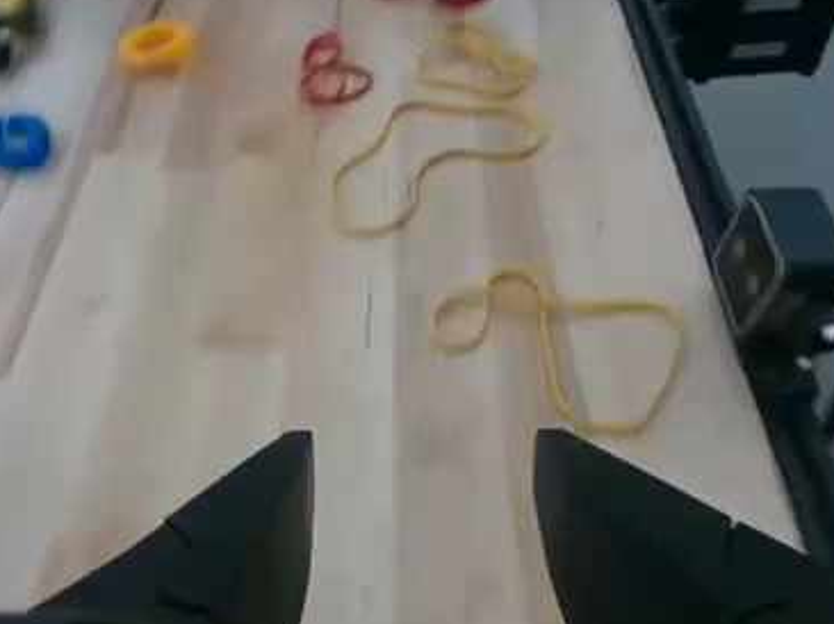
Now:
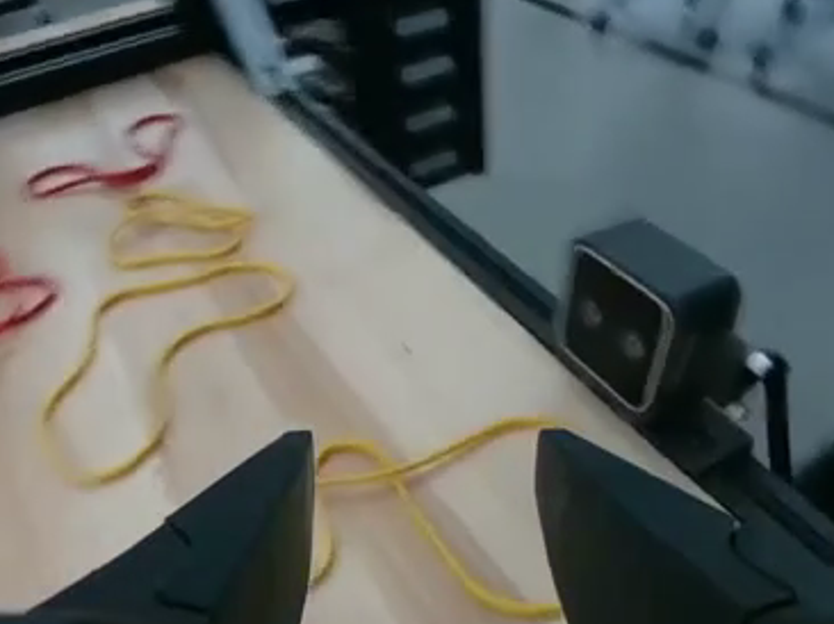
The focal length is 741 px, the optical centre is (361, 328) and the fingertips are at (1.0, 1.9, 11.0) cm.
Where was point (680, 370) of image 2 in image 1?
[781, 315]
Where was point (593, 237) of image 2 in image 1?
[763, 193]
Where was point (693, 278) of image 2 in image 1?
[816, 252]
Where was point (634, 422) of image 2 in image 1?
[734, 339]
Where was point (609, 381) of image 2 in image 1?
[730, 301]
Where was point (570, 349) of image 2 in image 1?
[717, 267]
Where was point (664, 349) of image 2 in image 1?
[767, 298]
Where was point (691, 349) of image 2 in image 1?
[797, 303]
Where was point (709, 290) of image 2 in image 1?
[825, 265]
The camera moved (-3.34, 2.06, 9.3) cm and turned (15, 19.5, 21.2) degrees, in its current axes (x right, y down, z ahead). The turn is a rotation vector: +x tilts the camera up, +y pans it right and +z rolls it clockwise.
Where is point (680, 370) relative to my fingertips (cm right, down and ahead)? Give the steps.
Same point in image 1: (781, 315)
Lens distortion: small
With the camera's turn undone = (781, 315) rotated by (-15, -19.5, -21.2) degrees = (503, 407)
Disparity in x = 503 - 680 = -177 px
Pixels from centre = 503 - 361 = 142 px
Depth = (focal length × move right - pixels from centre × move ahead) / disparity = (741 × (-3.34) - 142 × 9.3) / (-177) = (-2474.94 - 1320.6) / (-177) = -3795.54 / (-177) = 21.4 cm
Right of the camera = (x - centre x) × depth / focal length = (680 - 361) × 21.4 / 741 = 9.2 cm
Down from the camera = (y - centre y) × depth / focal length = (370 - 328) × 21.4 / 741 = 1.2 cm
From the fingertips = (right, down, depth) - fingertips = (9.2, 1.2, 21.4) - (1.0, 1.9, 11.0) = (8.2, -0.7, 10.4) cm
Is that point where the fingertips would close? no
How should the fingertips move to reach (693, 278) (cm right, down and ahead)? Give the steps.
Same point in image 1: (816, 252)
Lens distortion: small
With the camera's turn undone = (816, 252) rotated by (-15, -19.5, -21.2) degrees = (504, 346)
Disparity in x = 504 - 693 = -189 px
Pixels from centre = 504 - 361 = 143 px
Depth = (focal length × move right - pixels from centre × move ahead) / disparity = (741 × (-3.34) - 143 × 9.3) / (-189) = (-2474.94 - 1329.9) / (-189) = -3804.84 / (-189) = 20.1 cm
Right of the camera = (x - centre x) × depth / focal length = (693 - 361) × 20.1 / 741 = 9.0 cm
Down from the camera = (y - centre y) × depth / focal length = (278 - 328) × 20.1 / 741 = -1.4 cm
From the fingertips = (right, down, depth) - fingertips = (9.0, -1.4, 20.1) - (1.0, 1.9, 11.0) = (8.0, -3.3, 9.1) cm
Is that point where the fingertips would close? no
